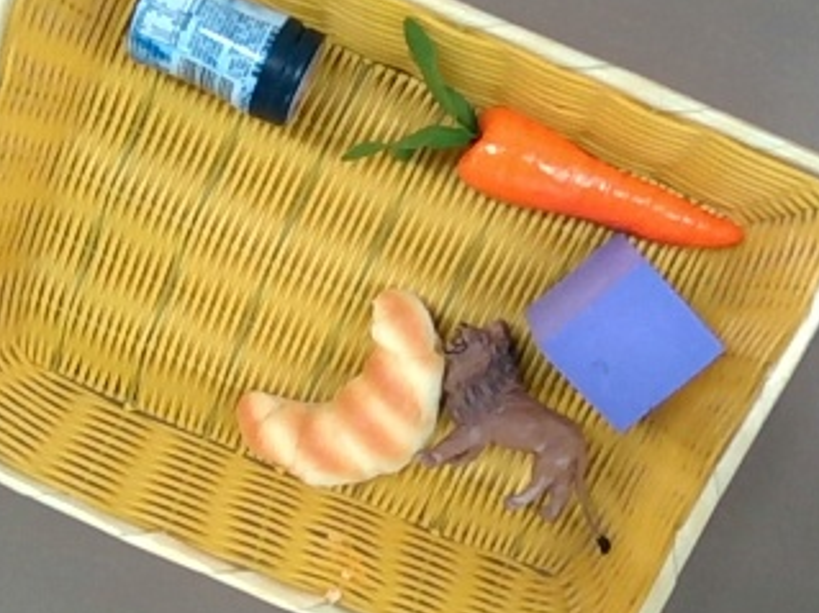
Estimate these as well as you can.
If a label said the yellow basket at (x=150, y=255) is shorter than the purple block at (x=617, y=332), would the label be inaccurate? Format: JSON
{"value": "yes"}
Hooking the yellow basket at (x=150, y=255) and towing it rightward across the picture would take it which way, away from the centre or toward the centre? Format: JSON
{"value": "toward the centre"}
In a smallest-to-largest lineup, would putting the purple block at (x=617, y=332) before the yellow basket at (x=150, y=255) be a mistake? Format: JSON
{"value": "no"}
